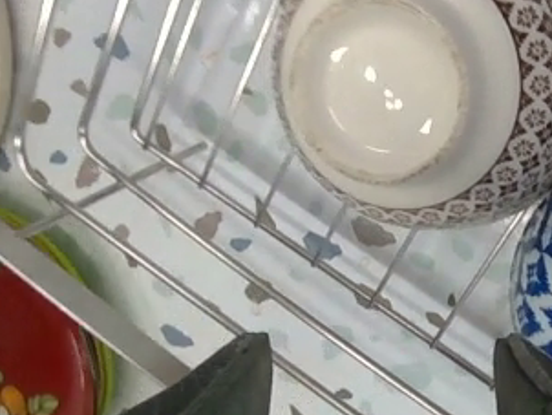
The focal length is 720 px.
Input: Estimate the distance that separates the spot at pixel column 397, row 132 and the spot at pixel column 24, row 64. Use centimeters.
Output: About 24.1 cm
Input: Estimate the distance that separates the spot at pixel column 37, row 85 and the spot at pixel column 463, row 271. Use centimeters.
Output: About 23.1 cm
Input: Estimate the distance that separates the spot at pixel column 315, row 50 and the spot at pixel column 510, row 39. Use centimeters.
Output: About 5.6 cm
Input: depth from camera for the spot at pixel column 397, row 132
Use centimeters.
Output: About 20.5 cm
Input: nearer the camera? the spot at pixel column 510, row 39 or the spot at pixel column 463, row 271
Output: The spot at pixel column 510, row 39
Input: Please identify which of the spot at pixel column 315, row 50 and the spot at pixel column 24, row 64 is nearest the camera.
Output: The spot at pixel column 315, row 50
